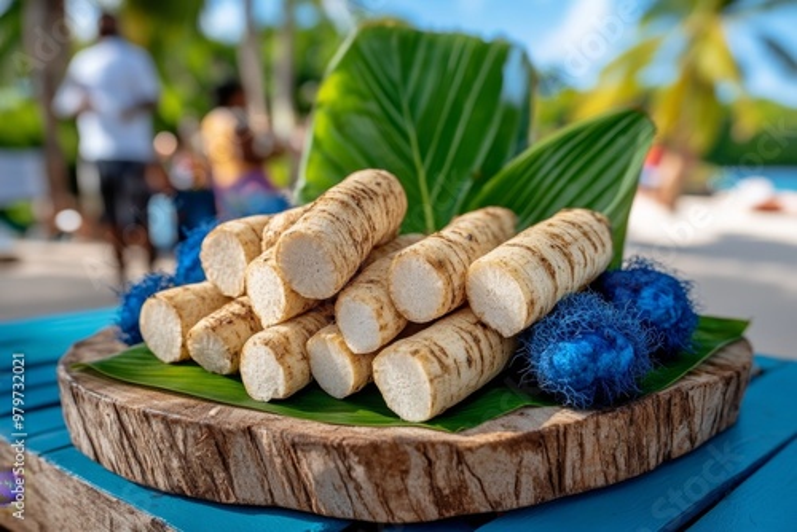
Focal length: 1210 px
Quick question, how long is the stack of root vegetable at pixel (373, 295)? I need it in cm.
31.2
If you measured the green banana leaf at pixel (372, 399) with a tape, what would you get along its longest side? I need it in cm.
44.8
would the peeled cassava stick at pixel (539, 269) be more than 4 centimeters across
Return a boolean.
true
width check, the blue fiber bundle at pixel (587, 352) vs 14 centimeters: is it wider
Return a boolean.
false
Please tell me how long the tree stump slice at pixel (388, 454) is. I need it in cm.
41.5
